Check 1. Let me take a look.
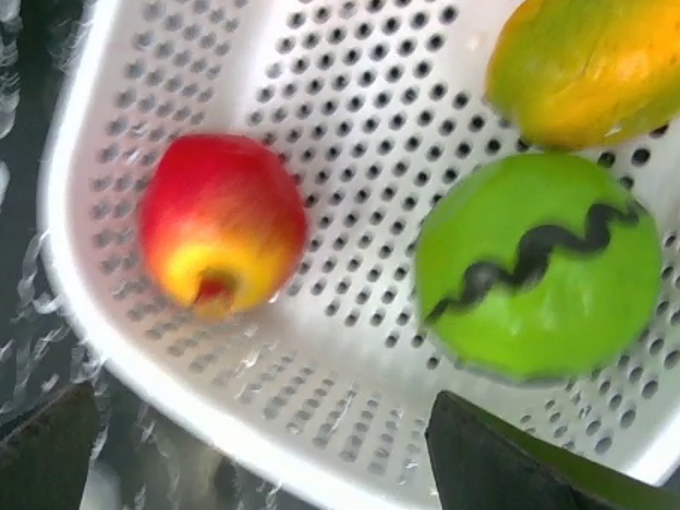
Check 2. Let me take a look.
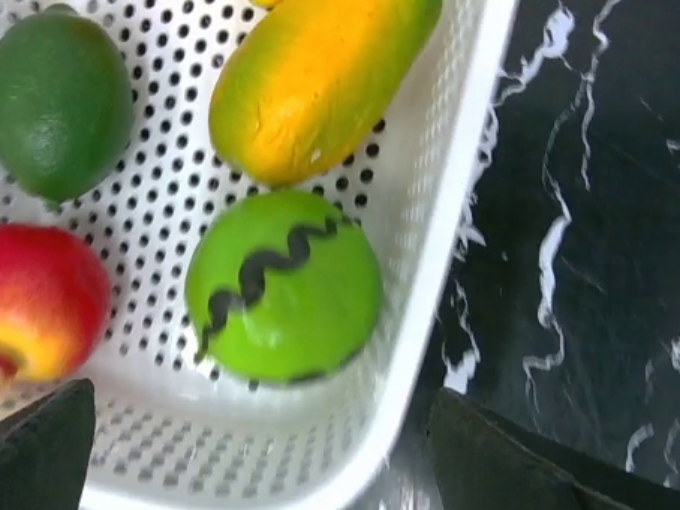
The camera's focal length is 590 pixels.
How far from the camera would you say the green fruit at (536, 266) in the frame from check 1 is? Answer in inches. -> 7.0 inches
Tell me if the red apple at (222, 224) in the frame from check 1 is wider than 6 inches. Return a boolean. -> false
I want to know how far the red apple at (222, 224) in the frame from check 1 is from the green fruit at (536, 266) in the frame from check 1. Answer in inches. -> 4.3 inches
